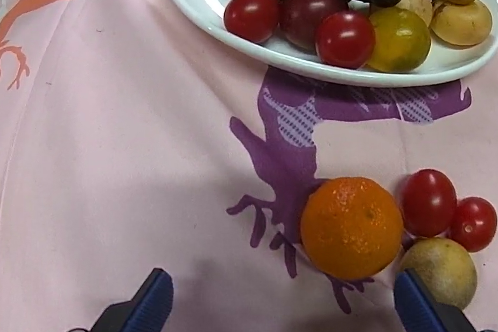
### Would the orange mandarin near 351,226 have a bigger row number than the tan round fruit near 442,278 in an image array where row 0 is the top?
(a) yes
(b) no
(b) no

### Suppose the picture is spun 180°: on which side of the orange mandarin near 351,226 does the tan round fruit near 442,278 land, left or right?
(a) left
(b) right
(a) left

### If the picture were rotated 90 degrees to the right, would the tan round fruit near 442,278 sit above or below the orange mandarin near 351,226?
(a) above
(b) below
(b) below

